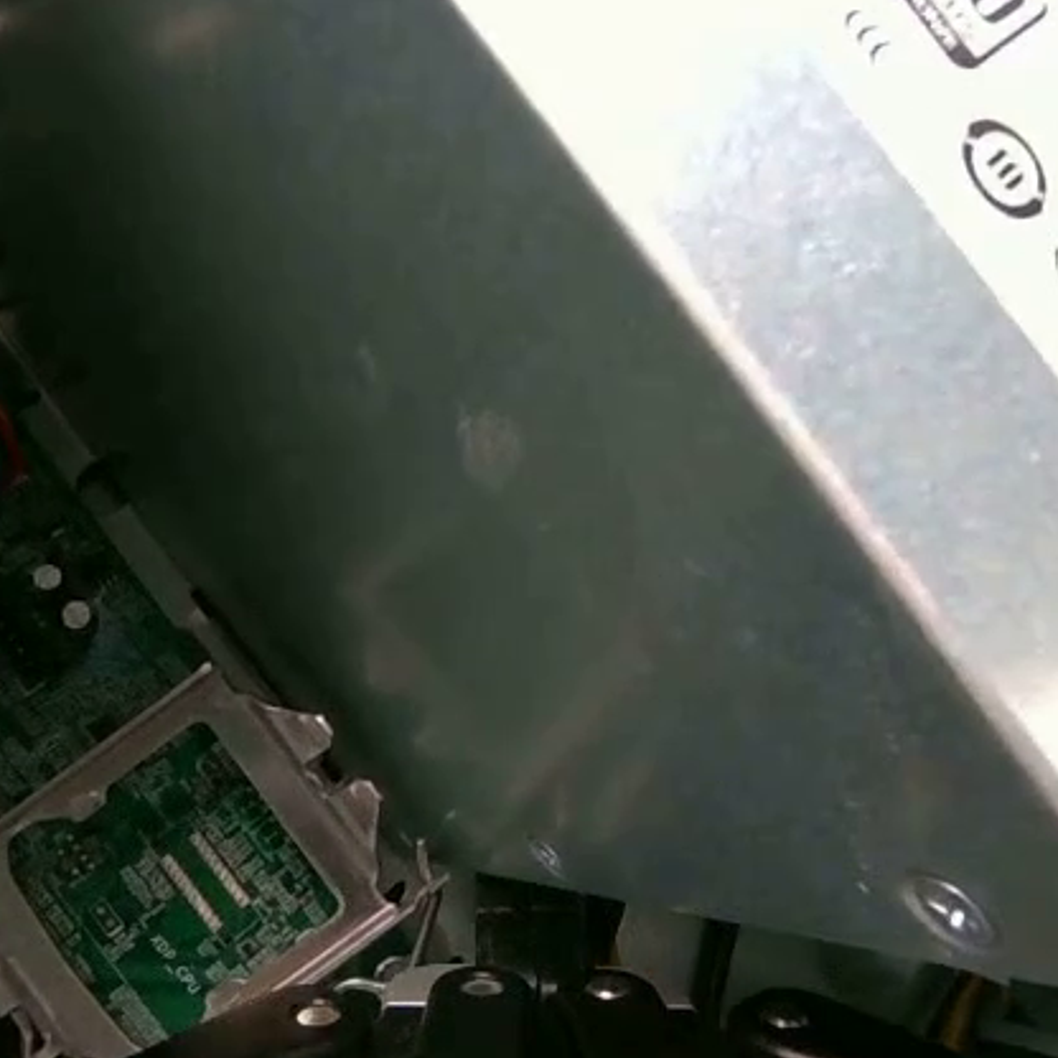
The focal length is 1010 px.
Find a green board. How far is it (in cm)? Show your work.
Position in the image: (181, 886)
Edges: (107, 802), (238, 977)
Size in pixels = sqrt((238 - 107)**2 + (977 - 802)**2) = 219 px
Real size ~ 3.6 cm
Depth = focal length * real size / size in pixels = 1010 * 3.6 / 219 = 16.6 cm
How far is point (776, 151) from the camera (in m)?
0.056
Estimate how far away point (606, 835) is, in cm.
10.1
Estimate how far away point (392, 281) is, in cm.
7.2
